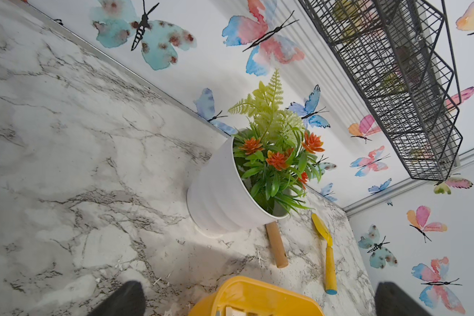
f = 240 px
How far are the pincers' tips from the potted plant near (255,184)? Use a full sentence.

From the end effector fingertips to the potted plant near (255,184) it is 21.4 cm.

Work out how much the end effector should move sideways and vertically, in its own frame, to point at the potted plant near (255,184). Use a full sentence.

In gripper coordinates, pointing the fingers straight at the potted plant near (255,184) calls for a shift of 0.3 cm left and 8.4 cm down.

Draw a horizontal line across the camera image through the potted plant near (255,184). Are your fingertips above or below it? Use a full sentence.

The fingertips appear below the potted plant near (255,184) in the camera image.

